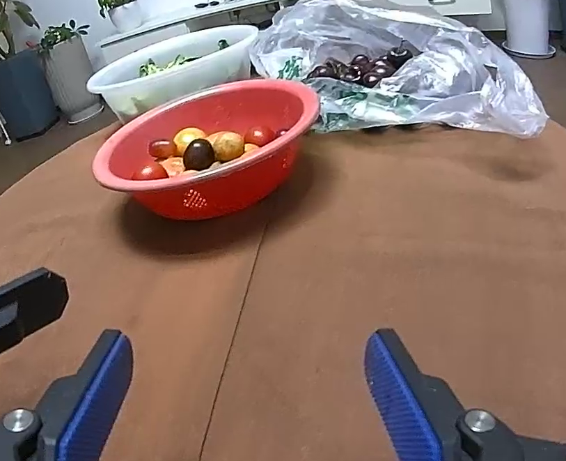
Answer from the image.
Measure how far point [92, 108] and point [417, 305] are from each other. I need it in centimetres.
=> 259.1 centimetres
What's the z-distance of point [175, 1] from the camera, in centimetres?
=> 214.5 centimetres
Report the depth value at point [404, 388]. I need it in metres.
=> 0.090 metres
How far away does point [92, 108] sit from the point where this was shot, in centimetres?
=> 236.1 centimetres
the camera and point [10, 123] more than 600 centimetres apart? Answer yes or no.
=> no
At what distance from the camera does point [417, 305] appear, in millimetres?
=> 226 millimetres
